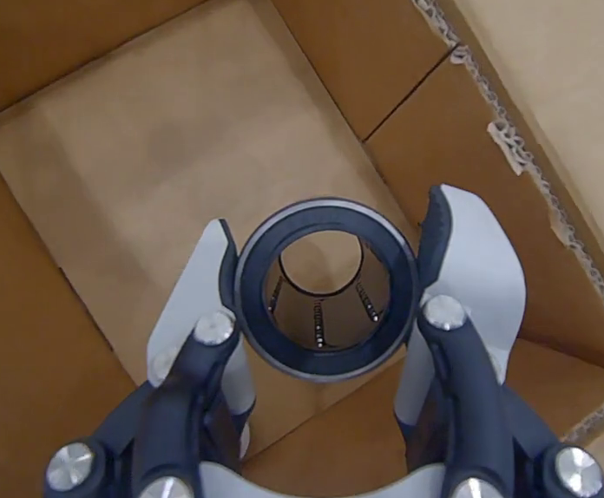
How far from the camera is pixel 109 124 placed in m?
0.279

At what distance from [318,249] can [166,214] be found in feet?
0.344

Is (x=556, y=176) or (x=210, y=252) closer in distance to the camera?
(x=210, y=252)

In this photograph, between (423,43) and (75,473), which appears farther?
(423,43)

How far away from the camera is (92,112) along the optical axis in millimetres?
278

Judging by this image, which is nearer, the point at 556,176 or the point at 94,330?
the point at 556,176

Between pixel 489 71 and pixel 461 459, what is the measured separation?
5.08 inches

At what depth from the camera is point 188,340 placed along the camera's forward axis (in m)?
0.091

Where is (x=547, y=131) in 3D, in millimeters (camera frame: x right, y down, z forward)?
(86, -41, 135)

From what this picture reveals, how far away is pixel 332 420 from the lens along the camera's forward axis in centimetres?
27.4

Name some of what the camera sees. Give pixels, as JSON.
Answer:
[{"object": "short metal sleeve", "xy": [325, 362]}]

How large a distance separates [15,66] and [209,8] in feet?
0.412

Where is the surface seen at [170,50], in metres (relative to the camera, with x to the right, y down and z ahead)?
(-0.092, -0.135, 0.281)

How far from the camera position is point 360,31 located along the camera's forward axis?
197mm

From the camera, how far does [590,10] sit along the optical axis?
12.3 cm

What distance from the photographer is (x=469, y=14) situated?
134 mm

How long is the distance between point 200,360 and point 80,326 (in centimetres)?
21.8

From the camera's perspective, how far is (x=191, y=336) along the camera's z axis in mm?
92
